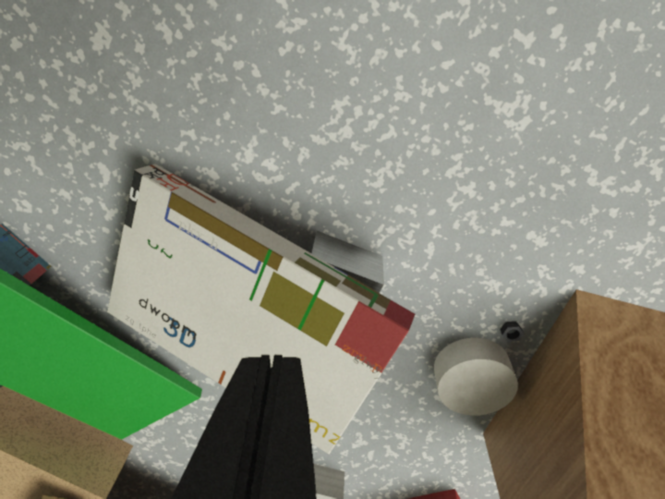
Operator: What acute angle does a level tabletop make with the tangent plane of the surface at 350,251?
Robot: 90 degrees
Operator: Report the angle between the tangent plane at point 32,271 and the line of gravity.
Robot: 0 degrees
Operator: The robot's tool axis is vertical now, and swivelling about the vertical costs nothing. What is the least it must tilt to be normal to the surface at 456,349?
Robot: 90 degrees
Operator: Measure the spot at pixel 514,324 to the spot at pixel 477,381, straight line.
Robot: 0.04 m
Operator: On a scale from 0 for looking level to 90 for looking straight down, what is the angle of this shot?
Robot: 60 degrees
